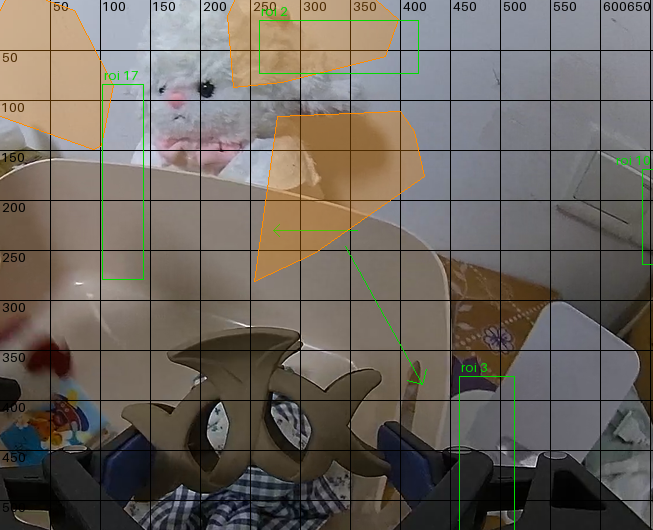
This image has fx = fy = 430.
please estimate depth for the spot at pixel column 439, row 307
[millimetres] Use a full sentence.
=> The spot at pixel column 439, row 307 appears at a camera distance of 204 mm.
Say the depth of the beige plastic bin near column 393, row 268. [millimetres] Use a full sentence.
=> The z-distance from the camera to the beige plastic bin near column 393, row 268 is 244 mm.
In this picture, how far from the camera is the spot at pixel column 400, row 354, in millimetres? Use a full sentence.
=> The distance from the camera to the spot at pixel column 400, row 354 is 245 mm.
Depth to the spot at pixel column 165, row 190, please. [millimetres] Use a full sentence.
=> The range from the camera to the spot at pixel column 165, row 190 is 255 mm.
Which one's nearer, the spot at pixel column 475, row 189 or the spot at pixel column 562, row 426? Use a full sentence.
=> The nearer to the camera, of the spot at pixel column 475, row 189 and the spot at pixel column 562, row 426, is the spot at pixel column 562, row 426.
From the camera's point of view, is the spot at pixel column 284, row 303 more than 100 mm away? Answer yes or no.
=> yes
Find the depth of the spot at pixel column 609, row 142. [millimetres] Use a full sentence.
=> The depth of the spot at pixel column 609, row 142 is 295 mm.
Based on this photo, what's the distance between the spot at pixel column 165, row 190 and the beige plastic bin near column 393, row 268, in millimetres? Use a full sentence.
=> Between the spot at pixel column 165, row 190 and the beige plastic bin near column 393, row 268, the distance is 144 mm.
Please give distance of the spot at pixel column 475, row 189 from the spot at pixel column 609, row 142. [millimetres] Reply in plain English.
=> Straight-line distance, the spot at pixel column 475, row 189 to the spot at pixel column 609, row 142: 129 mm.
